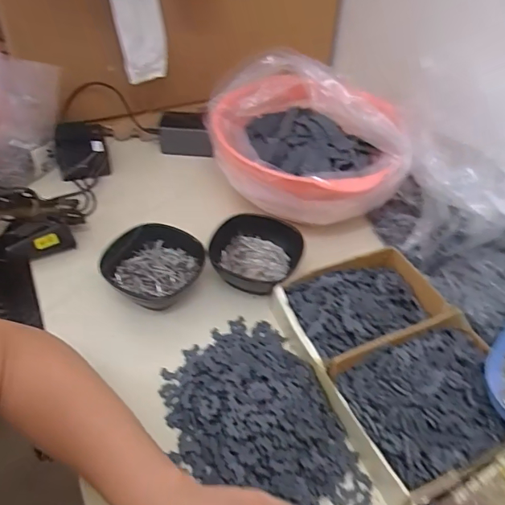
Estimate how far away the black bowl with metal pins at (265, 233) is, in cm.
57.1
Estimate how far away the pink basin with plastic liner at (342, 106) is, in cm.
64.3
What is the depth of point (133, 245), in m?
0.520
